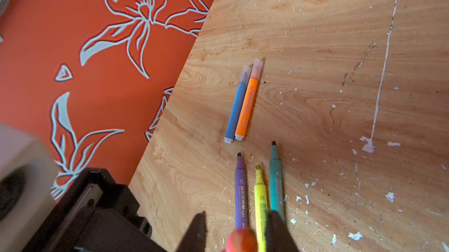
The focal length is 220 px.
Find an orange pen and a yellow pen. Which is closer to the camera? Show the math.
Orange pen: at (247, 106), depth ≈ 36.4 cm
Yellow pen: at (260, 188), depth ≈ 27.8 cm
Compare the depths: 27.8 < 36.4
Answer: yellow pen
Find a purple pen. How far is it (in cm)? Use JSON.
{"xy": [240, 171], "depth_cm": 31.8}
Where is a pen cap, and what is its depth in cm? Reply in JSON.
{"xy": [258, 64], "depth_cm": 39.0}
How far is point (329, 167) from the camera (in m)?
0.236
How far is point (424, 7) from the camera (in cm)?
22.8
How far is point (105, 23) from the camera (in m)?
0.598
